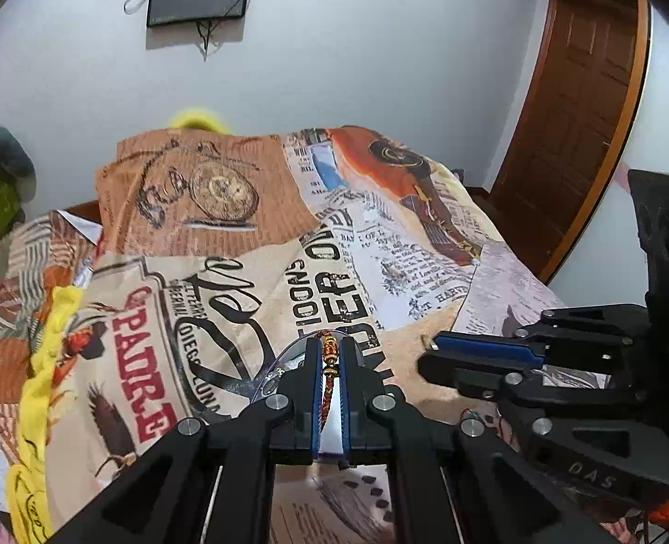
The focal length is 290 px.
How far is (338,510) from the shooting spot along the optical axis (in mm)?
145

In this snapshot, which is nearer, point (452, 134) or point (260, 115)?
point (260, 115)

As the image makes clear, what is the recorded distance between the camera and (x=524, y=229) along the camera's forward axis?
1.715 m

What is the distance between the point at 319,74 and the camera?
3.567 feet

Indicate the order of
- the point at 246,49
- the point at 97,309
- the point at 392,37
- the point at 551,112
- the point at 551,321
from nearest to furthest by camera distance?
the point at 551,321 → the point at 97,309 → the point at 246,49 → the point at 392,37 → the point at 551,112

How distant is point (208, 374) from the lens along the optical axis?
0.658 feet

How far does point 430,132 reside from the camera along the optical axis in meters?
1.533

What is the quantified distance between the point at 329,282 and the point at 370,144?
0.507 m

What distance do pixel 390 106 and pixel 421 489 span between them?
5.290 feet

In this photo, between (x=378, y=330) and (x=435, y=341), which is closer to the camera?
(x=435, y=341)

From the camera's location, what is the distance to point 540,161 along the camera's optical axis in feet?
4.845

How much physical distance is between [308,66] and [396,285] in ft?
3.968

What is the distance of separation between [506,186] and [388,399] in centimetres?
227.0

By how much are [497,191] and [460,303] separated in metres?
2.103

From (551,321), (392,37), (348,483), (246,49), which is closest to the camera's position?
(551,321)

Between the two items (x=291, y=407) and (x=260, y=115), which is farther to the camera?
(x=260, y=115)

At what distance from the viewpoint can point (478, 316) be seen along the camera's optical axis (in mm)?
256

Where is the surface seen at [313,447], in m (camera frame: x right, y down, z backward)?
(-0.006, 0.049, -0.068)

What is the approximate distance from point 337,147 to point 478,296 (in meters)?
0.525

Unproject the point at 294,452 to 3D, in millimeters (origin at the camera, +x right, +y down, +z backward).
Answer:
(-11, 50, -67)

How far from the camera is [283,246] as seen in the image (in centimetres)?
39.9

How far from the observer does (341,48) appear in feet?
3.340

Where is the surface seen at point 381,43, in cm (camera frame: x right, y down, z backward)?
(22.9, -111.2, -104.7)
